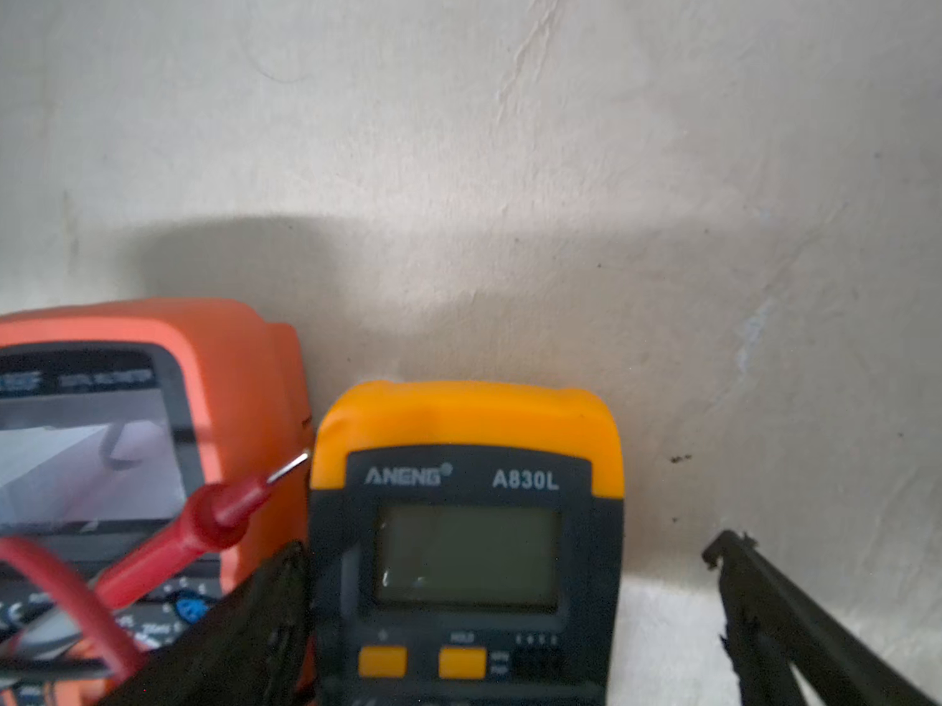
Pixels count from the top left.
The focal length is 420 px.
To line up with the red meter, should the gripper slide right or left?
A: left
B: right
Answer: A
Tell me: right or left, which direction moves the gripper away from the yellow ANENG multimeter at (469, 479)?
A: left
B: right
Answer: B
